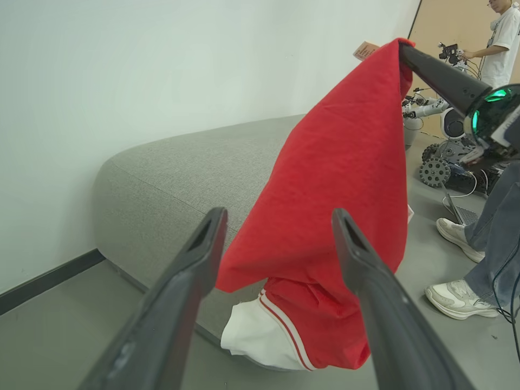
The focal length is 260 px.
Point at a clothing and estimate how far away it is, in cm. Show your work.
Pixel: (498, 65)
Endpoints: (488, 41), (518, 48)
Size in the image = √((518 - 488)² + (48 - 41)²) = 31 px
Actual size ≈ 19.8 cm
Distance from the camera = focal length × actual size / size in the image = 260 × 19.8 / 31 = 166.1 cm
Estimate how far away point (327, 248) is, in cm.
25.3
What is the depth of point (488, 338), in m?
0.716
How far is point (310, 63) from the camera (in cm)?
118.7
